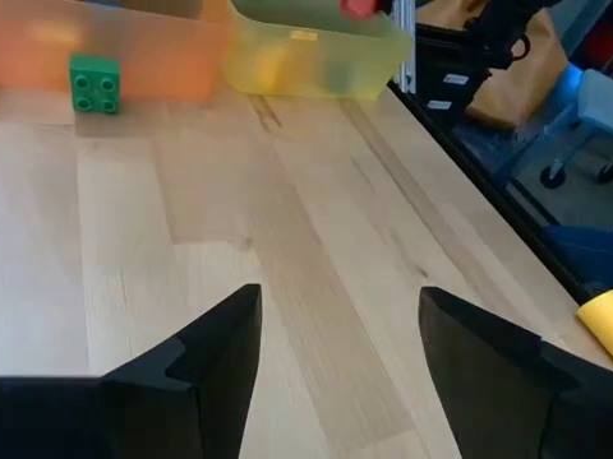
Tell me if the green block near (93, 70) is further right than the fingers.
No.
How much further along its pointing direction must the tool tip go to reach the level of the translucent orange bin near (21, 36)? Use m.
0.199
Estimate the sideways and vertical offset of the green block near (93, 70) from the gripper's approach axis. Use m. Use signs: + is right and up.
[-0.145, 0.065]
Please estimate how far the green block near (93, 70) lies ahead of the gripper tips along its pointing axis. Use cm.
20.0
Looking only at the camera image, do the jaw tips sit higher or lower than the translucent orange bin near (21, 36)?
Lower.
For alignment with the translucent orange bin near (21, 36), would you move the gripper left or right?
left
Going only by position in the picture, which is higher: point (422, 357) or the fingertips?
The fingertips.
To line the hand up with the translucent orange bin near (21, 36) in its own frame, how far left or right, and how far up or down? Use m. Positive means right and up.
[-0.189, 0.086]
